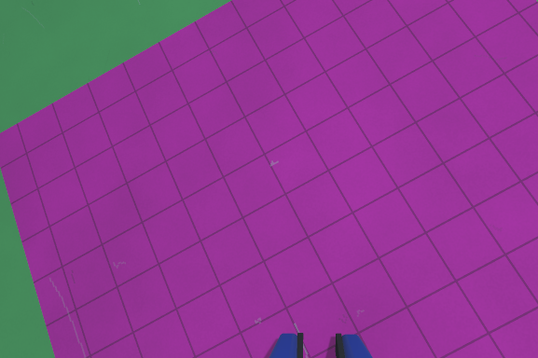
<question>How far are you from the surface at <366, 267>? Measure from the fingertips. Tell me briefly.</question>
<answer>30 millimeters away.</answer>
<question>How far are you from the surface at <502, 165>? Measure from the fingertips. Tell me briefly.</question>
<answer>87 millimeters away.</answer>
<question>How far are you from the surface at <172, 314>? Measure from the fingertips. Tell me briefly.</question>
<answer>55 millimeters away.</answer>
